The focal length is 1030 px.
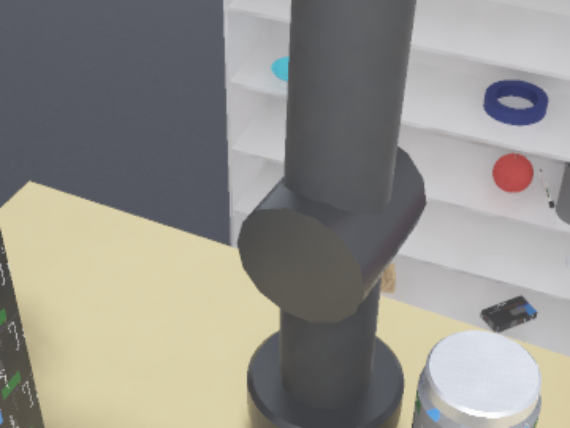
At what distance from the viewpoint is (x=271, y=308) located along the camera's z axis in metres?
0.83

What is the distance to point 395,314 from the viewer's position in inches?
32.61

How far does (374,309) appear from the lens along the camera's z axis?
670mm

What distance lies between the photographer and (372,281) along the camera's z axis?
1.990 feet

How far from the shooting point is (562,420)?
74.8 cm

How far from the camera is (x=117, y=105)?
2.73 metres

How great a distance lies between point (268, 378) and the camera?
730mm
